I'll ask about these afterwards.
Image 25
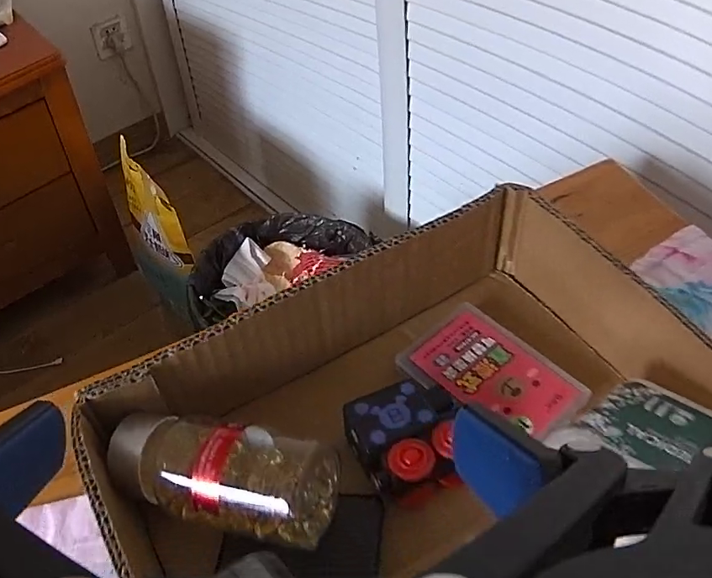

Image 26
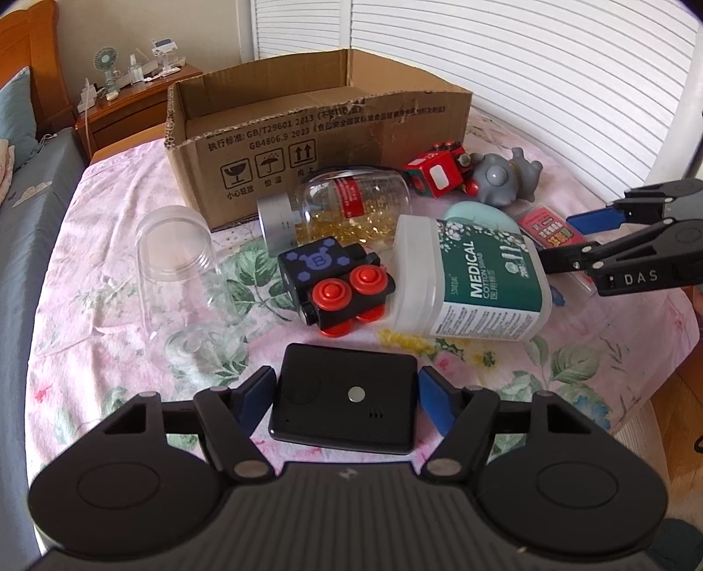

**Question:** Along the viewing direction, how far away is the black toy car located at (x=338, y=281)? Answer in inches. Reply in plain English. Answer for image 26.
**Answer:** From where the picture was taken, the black toy car located at (x=338, y=281) is about 6.5 in away.

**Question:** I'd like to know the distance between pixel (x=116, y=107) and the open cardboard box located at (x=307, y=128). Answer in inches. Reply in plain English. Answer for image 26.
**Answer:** Between pixel (x=116, y=107) and the open cardboard box located at (x=307, y=128), the distance is 39.6 in.

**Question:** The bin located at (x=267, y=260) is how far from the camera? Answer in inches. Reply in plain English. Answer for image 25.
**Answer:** From the lens, the bin located at (x=267, y=260) is about 30.8 in away.

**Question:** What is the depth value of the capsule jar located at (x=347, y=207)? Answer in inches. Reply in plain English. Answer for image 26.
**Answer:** Measured from the camera, the capsule jar located at (x=347, y=207) is 7.3 in away.

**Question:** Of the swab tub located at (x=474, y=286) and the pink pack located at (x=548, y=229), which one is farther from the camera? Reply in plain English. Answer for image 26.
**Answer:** When the pink pack located at (x=548, y=229) and the swab tub located at (x=474, y=286) are compared by camera distance, the farther is the pink pack.

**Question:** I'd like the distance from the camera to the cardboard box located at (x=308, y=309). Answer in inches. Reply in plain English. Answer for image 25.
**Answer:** The cardboard box located at (x=308, y=309) has a depth from the camera of 11.6 in.

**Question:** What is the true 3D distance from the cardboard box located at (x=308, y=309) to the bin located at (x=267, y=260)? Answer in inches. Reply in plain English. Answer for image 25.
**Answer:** The real-world distance between the cardboard box located at (x=308, y=309) and the bin located at (x=267, y=260) is approximately 19.6 in.

